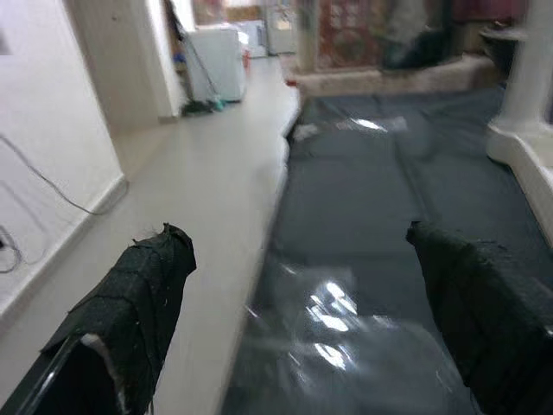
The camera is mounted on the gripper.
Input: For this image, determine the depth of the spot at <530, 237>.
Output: Depth: 29.0 centimeters.
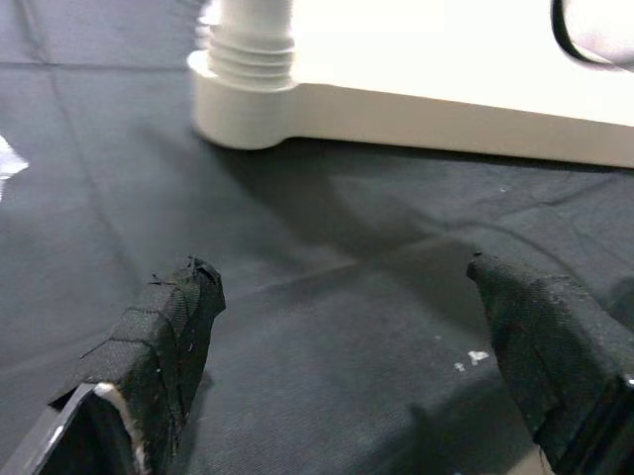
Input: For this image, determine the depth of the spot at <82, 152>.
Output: Depth: 19.7 centimeters.
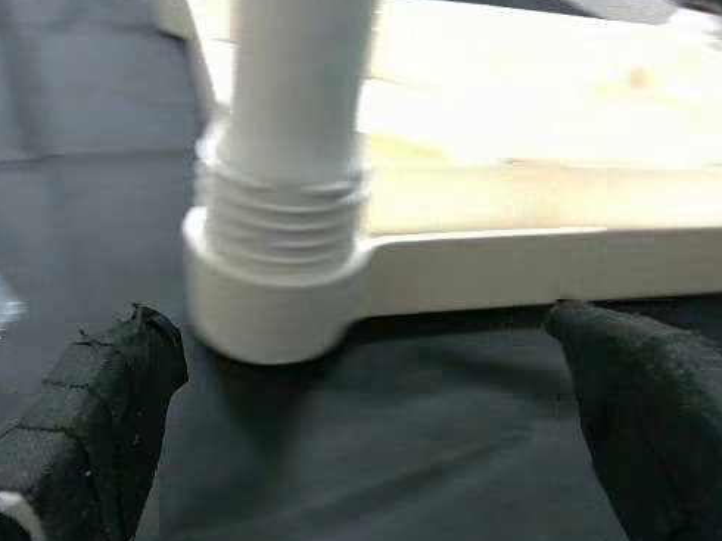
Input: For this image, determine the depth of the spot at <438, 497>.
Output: Depth: 16.7 centimeters.
